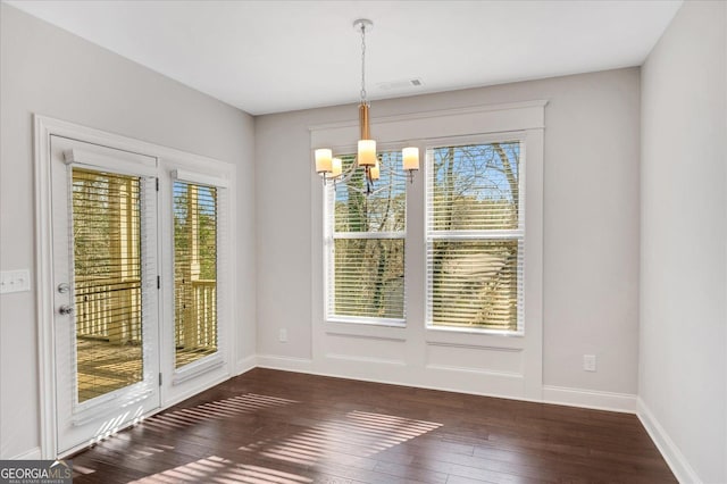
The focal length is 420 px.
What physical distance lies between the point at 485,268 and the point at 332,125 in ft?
6.78

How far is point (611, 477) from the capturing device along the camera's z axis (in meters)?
2.42

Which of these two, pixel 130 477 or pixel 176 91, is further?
pixel 176 91

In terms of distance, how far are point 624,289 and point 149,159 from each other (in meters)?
3.92

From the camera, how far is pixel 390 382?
4043 mm

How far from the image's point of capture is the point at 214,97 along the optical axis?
13.0 ft

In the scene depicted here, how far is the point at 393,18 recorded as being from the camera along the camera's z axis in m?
2.56

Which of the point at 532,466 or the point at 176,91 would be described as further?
the point at 176,91

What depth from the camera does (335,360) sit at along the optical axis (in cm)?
426

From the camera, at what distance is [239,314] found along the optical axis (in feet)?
14.1

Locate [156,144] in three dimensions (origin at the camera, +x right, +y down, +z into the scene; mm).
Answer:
(-1671, -783, 3350)

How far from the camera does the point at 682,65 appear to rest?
95.0 inches

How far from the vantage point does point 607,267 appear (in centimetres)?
336

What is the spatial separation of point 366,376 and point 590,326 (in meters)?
2.08

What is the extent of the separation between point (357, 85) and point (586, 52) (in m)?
1.80

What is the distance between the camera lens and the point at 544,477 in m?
2.43

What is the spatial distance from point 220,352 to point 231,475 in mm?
1752

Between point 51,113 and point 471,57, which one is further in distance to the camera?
point 471,57

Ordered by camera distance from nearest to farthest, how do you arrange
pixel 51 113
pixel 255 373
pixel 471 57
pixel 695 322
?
pixel 695 322, pixel 51 113, pixel 471 57, pixel 255 373

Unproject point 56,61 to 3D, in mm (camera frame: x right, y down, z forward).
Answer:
(-1948, -1141, 2635)

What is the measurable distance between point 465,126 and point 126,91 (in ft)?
9.06

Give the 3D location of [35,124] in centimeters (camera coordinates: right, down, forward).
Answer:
(-197, -71, 250)

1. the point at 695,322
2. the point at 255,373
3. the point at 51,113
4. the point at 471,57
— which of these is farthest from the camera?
the point at 255,373
